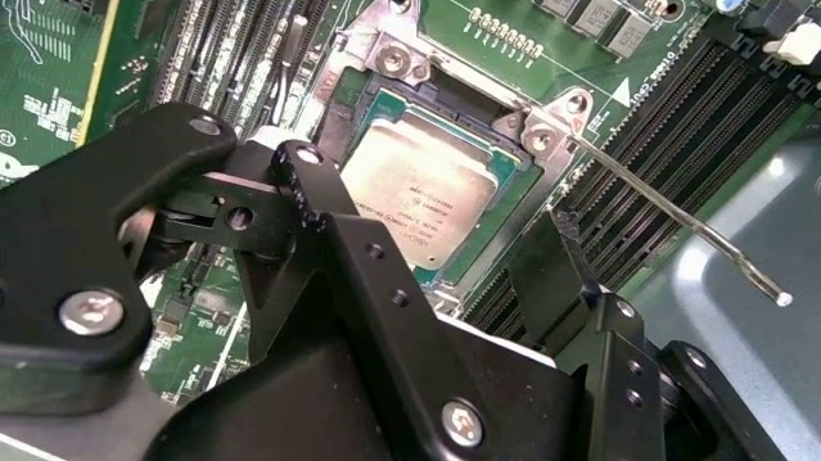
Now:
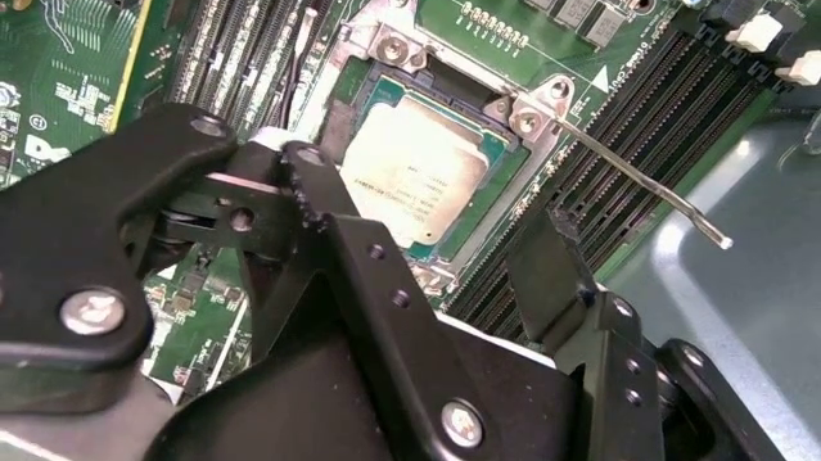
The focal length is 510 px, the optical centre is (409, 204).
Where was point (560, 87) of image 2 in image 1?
[577, 101]
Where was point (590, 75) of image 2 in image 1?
[610, 87]
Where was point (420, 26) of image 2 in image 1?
[424, 34]
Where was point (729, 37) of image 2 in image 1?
[767, 48]
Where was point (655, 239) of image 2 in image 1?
[677, 263]
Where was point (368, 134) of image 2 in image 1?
[366, 152]
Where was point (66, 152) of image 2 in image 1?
[36, 168]
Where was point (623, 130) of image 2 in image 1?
[646, 147]
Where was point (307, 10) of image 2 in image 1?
[296, 18]
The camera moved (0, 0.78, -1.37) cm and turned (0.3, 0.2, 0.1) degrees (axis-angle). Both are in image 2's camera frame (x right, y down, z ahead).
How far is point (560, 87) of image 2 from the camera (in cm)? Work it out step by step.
Same point in image 1: (577, 101)
Lens distortion: small
Without the rotation = (577, 101) rotated by (-0.3, -0.2, -0.1) degrees = (575, 104)
Disparity in y = 104 − 87 = 17 px
Pixels from centre = 104 − 204 = -100 px
Depth = (focal length × move down − pixels from centre × move ahead) ÷ disparity = (510 × 0.78 − (-100) × (-1.37)) ÷ 17 = (397.8 − 137) ÷ 17 = 260.8 ÷ 17 = 15.3 cm
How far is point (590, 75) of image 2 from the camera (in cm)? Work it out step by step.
Same point in image 1: (610, 87)
Lens distortion: small
Without the rotation = (610, 87) rotated by (-0.3, -0.2, -0.1) degrees = (608, 90)
Disparity in x = 608 − 590 = 18 px
Pixels from centre = 608 − 409 = 199 px
Depth = (focal length × move right − pixels from centre × move ahead) ÷ disparity = (510 × 0 − 199 × (-1.37)) ÷ 18 = (0 − (-272.63)) ÷ 18 = 272.63 ÷ 18 = 15.1 cm
